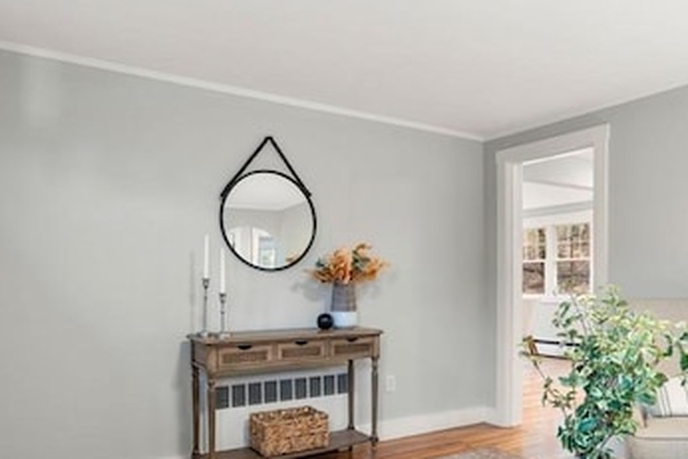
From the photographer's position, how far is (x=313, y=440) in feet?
11.7

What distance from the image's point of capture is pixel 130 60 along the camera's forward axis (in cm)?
345

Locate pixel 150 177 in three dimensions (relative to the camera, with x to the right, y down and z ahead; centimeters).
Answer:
(-105, -27, 358)

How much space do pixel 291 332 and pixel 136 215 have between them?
1.09 metres

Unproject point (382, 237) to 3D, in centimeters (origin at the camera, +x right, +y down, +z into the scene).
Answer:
(28, 7, 432)

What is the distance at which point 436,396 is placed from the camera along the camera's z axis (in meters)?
4.47

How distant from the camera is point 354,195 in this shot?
4241 mm

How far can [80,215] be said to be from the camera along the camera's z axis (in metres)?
3.40

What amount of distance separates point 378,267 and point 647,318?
290 centimetres

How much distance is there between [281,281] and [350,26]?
1.68m

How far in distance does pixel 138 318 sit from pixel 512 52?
2447 millimetres

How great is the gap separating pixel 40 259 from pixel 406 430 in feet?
8.41

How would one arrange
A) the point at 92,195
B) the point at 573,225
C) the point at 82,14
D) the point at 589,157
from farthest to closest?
the point at 573,225 → the point at 589,157 → the point at 92,195 → the point at 82,14

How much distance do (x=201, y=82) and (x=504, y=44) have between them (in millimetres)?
1736

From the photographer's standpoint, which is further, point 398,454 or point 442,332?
point 442,332

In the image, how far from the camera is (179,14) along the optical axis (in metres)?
2.87

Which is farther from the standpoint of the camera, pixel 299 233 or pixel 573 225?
pixel 573 225

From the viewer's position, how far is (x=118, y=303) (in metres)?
3.45

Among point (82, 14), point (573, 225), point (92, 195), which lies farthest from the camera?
point (573, 225)

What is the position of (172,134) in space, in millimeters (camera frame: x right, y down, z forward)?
(-949, -521, 3657)

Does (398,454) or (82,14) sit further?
(398,454)

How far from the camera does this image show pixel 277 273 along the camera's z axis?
3.93 m

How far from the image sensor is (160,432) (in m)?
3.48
